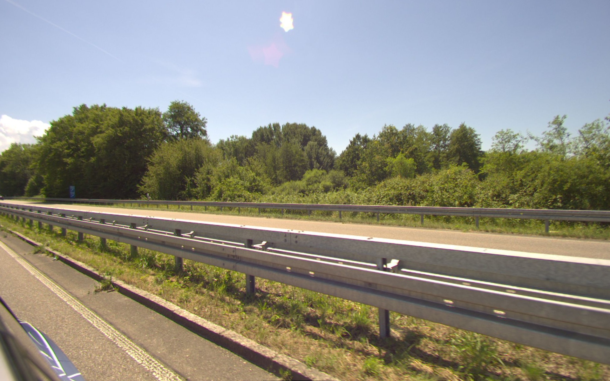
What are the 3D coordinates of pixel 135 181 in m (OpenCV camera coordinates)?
(-23.89, -1.18, 46.08)

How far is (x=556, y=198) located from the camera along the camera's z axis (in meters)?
12.5

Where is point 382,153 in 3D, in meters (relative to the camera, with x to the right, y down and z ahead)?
(8.95, -3.81, 34.67)

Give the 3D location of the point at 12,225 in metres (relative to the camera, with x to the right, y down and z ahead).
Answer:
(-13.44, 1.64, 14.80)

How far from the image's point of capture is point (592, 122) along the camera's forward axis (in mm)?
13422

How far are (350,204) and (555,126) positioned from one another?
10.1m

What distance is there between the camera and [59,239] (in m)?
9.90

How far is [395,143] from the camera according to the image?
3522 cm

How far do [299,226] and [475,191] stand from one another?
25.9 feet

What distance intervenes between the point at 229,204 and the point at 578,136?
1876 cm

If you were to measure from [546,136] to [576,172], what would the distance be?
2.90 metres

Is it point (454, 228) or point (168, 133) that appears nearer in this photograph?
point (454, 228)

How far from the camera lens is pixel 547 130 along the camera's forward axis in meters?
14.1

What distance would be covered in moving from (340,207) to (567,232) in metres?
8.47

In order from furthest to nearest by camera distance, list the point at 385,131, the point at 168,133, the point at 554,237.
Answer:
the point at 168,133 > the point at 385,131 > the point at 554,237

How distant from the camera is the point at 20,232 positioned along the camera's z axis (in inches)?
473

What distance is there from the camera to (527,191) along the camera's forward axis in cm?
1417

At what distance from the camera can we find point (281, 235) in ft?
34.5

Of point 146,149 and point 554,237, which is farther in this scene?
point 146,149

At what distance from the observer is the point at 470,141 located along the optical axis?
6227 cm

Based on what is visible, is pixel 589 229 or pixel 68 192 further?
pixel 68 192

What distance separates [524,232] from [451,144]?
2355 inches

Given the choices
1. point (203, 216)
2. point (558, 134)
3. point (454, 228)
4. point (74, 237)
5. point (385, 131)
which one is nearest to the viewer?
point (74, 237)
